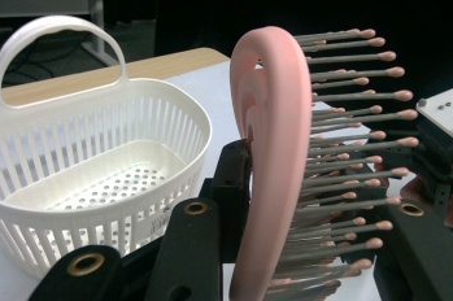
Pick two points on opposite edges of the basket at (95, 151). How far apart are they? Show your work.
Actual size: about 14.8 cm
Opposite edges: (3, 245), (129, 79)
Size in the image = sqrt((129 - 3)^2 + (245 - 79)^2) = 208 px
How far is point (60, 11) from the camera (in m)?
1.461
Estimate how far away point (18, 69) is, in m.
1.399
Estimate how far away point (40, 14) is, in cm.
140.2
